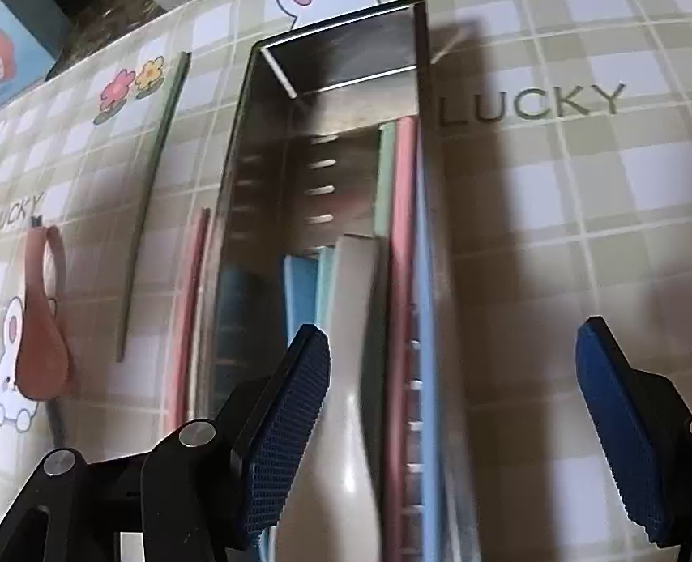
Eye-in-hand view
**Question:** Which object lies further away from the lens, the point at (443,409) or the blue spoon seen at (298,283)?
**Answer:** The blue spoon seen at (298,283).

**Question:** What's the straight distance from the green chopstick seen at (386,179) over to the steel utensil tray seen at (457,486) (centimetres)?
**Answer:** 13.9 centimetres.

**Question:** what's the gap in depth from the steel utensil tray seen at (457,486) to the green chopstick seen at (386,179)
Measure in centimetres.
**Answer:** 9.1 centimetres.

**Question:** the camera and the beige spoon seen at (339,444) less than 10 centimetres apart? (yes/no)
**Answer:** No.

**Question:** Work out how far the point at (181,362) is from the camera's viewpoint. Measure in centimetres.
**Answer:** 23.3 centimetres.

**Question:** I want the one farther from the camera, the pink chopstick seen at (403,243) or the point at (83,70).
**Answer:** The point at (83,70).

